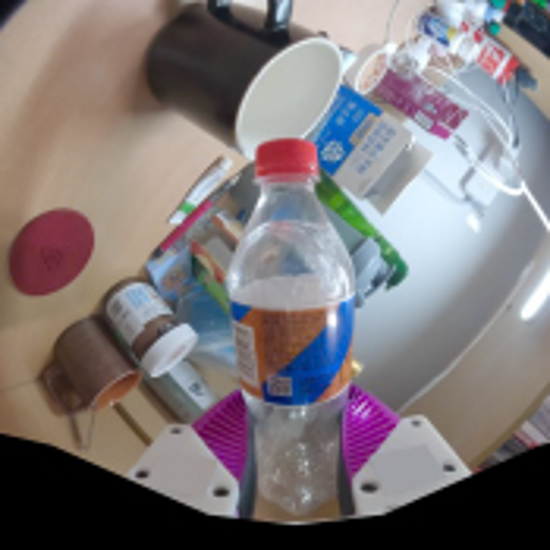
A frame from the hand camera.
Along the viewing direction, how far away is the point at <444, 193> (centimeters)?
=> 51.5 centimeters
From the viewpoint of this shot, is the point at <366, 177> under 77 centimeters away?
=> Yes
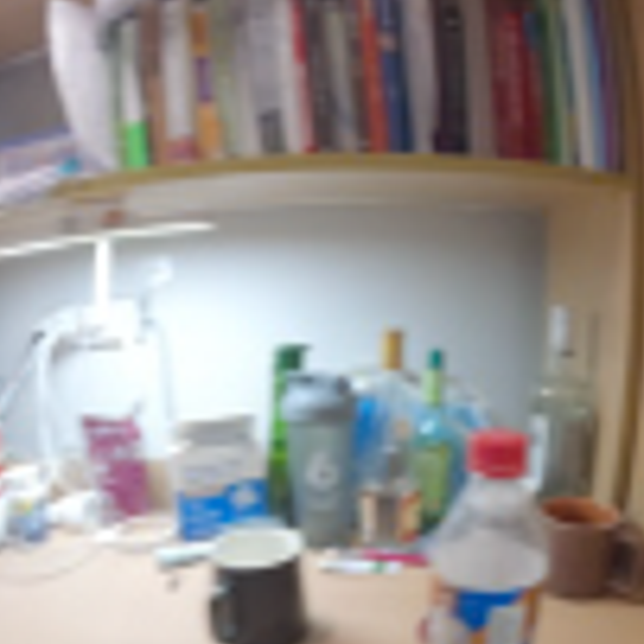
Along the viewing direction, how far away is the bottle at <481, 596> (centimeters)?
=> 24.9 centimeters
From the viewpoint of this shot, is the dark cup at <258, 589> under 90 centimeters away?
=> Yes
